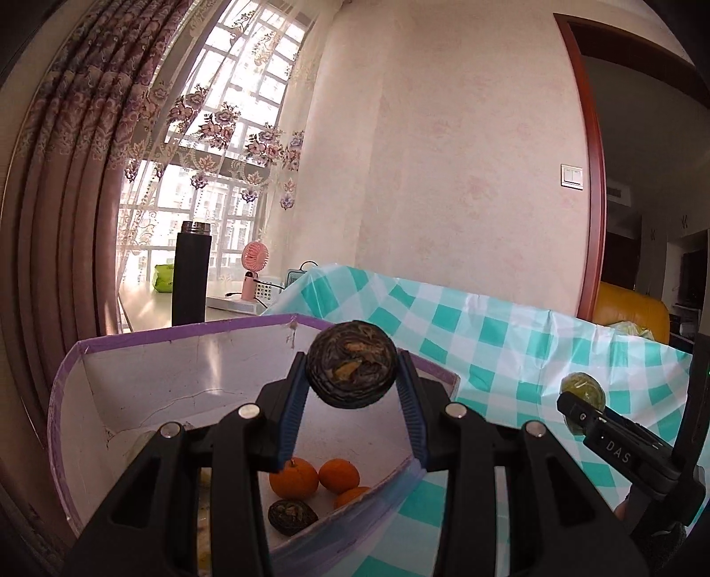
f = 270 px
| measured distance the purple box located at (186, 337) to the dark wrinkled fruit located at (352, 372) | 25.0 centimetres |
| measured distance the surface at (564, 432) to the surface at (152, 352) | 59.3 centimetres |
| measured distance the surface at (501, 112) to the surface at (414, 148) | 42.0 centimetres |
| measured distance the surface at (205, 209) to the surface at (242, 188) | 17.8 centimetres |
| depth reading for the purple box located at (186, 337) | 26.8 centimetres |
| camera depth of the dark wrinkled fruit located at (352, 372) | 10.8 centimetres |
| measured depth of the surface at (501, 112) | 80.2 centimetres |
| camera-nearest of the surface at (414, 148) and the surface at (564, 432) | The surface at (564, 432) |
